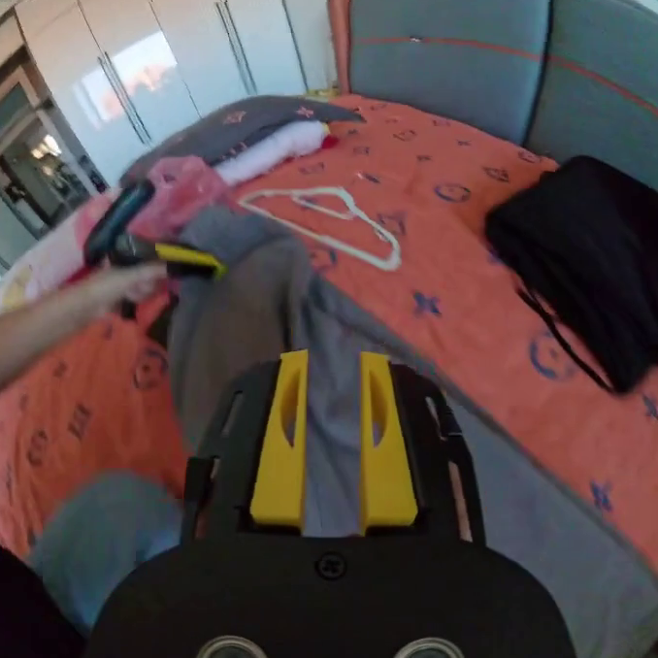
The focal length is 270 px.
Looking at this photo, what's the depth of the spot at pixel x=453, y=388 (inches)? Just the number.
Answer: 12.3
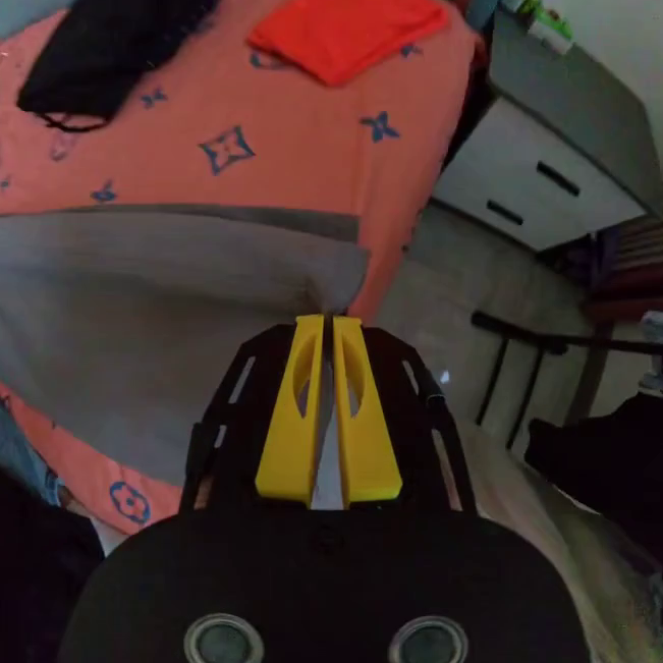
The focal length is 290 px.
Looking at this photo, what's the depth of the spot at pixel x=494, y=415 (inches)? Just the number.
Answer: 39.0
